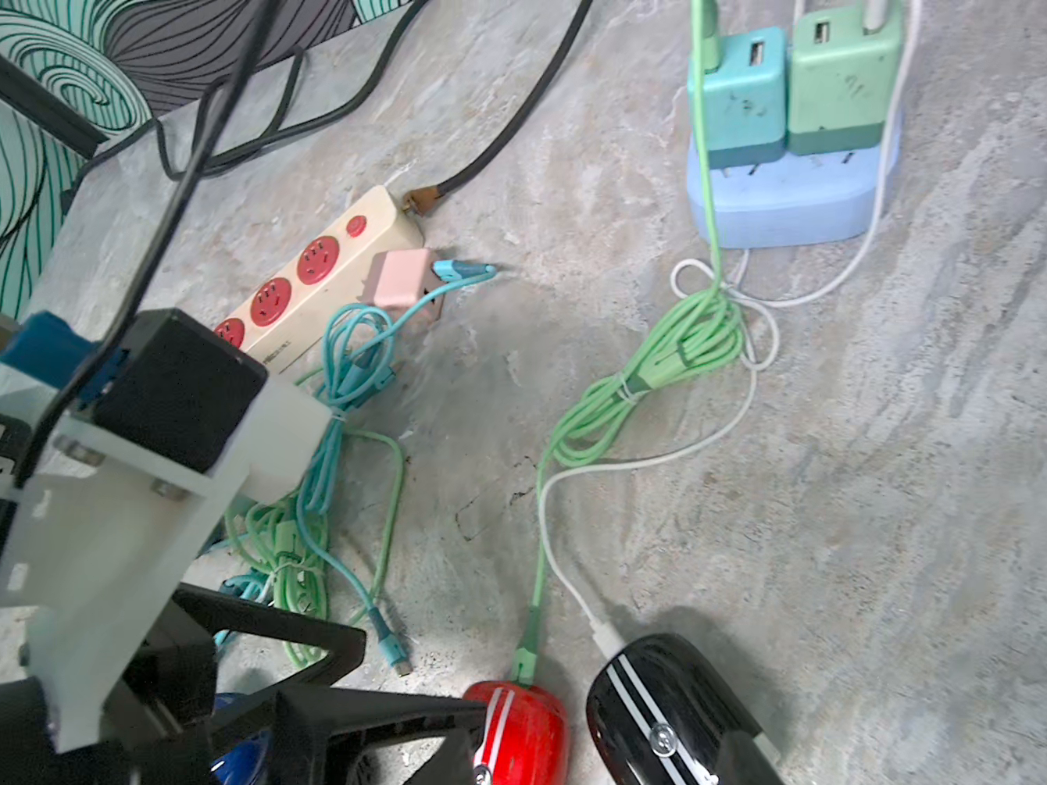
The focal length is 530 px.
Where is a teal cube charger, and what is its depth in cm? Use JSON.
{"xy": [736, 90], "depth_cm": 22.9}
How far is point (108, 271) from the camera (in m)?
0.550
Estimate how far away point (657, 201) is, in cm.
32.0
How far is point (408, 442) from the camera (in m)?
0.327
